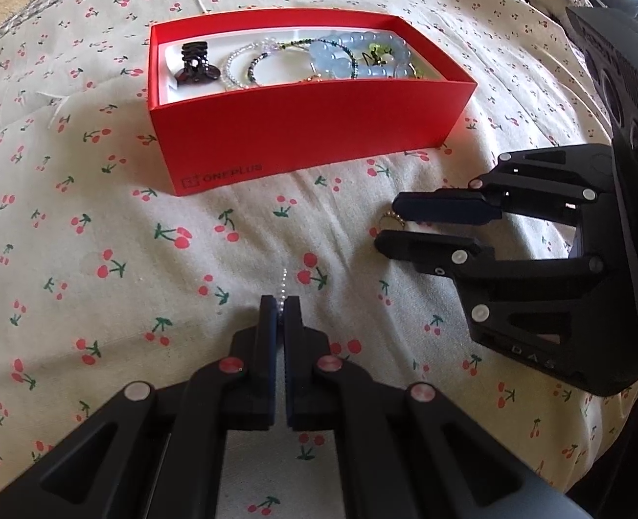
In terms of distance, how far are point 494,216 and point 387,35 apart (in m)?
0.144

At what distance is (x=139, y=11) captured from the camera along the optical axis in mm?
188

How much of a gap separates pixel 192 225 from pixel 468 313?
4.99 inches

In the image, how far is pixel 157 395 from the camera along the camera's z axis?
2.59 inches

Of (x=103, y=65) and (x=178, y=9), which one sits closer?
(x=103, y=65)

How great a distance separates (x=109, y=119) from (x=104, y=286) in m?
0.110

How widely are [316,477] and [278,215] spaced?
121 millimetres

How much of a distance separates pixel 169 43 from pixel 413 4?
0.329 m

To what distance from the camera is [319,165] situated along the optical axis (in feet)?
0.528

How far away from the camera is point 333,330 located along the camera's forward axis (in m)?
0.131

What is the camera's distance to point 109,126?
13.7 centimetres

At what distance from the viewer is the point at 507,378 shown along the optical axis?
13.2 cm

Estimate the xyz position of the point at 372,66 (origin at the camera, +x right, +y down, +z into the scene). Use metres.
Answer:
(0.034, -0.108, 0.145)

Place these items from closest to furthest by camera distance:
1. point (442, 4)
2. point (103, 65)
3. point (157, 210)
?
point (157, 210), point (103, 65), point (442, 4)

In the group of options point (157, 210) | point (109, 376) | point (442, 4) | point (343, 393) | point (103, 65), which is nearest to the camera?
point (343, 393)

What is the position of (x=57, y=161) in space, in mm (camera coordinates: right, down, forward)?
(-155, -55, 122)

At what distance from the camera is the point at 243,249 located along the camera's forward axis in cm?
13.7

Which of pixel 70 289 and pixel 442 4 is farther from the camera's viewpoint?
pixel 442 4

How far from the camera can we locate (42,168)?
11.9cm

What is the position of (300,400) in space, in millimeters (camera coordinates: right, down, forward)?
(-4, 38, 74)

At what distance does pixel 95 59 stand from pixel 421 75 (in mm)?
253

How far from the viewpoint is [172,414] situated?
0.063 meters

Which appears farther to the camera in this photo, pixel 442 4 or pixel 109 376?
pixel 442 4
